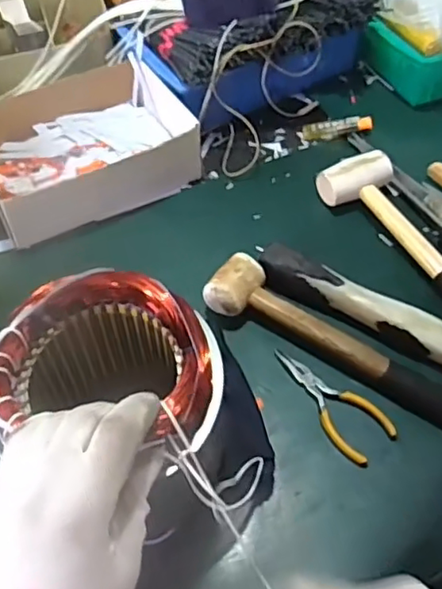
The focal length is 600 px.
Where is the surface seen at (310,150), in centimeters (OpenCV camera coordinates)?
(11.6, -18.7, 76.6)

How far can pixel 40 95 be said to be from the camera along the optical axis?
766 millimetres

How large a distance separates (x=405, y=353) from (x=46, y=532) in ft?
1.268

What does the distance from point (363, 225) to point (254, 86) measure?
228 mm

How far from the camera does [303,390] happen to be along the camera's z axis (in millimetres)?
558

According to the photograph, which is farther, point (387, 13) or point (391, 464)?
point (387, 13)

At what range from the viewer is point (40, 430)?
0.329m

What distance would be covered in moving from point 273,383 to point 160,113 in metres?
0.406

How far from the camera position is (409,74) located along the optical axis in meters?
0.785

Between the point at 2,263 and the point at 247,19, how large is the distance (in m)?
0.409

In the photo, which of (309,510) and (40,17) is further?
(40,17)

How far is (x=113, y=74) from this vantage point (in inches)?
30.61

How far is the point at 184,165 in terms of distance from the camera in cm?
69.5

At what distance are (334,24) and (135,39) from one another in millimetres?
258

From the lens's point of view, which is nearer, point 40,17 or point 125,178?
point 125,178

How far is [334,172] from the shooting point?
665 millimetres

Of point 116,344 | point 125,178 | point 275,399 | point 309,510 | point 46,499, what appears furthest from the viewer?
point 125,178

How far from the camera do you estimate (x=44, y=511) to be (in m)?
0.294

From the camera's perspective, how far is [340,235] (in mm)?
687

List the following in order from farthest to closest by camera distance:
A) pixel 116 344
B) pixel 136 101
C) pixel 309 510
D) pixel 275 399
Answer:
pixel 136 101
pixel 275 399
pixel 309 510
pixel 116 344

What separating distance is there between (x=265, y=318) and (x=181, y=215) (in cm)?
19.5

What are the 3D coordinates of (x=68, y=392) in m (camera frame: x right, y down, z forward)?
(-0.109, 0.070, 0.434)

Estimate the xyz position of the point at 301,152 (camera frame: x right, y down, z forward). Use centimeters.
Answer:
(10.3, -18.3, 76.3)
